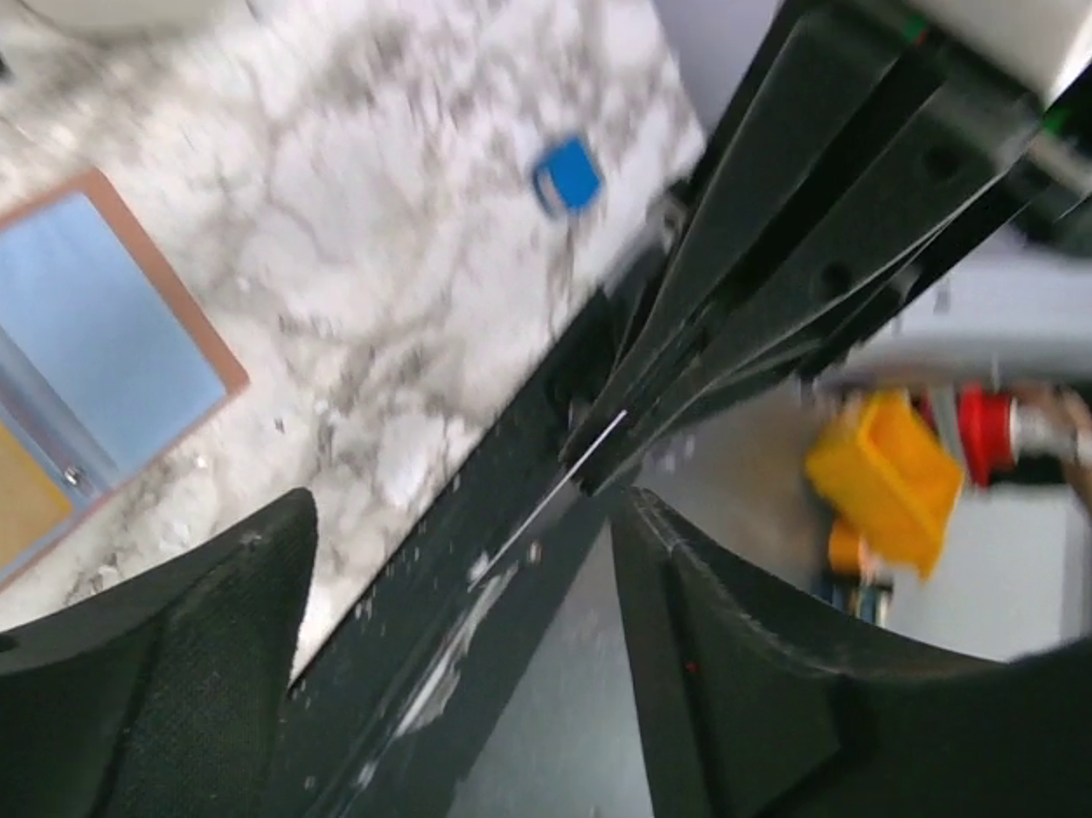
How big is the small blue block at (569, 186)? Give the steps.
True span: about 4.6 cm
Edges: (549, 149), (583, 210)
Span in pixels = sqrt((583 - 549)^2 + (210 - 149)^2) = 70 px
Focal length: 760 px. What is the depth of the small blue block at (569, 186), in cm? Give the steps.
Distance from the camera = focal length * true span / span in pixels = 760 * 4.6 / 70 = 49.9 cm
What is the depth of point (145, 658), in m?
0.076
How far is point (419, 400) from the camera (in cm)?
41.4
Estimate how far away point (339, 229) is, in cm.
38.1
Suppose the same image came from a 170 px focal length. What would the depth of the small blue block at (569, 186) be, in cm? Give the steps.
Distance from the camera = focal length * true span / span in pixels = 170 * 4.6 / 70 = 11.2 cm
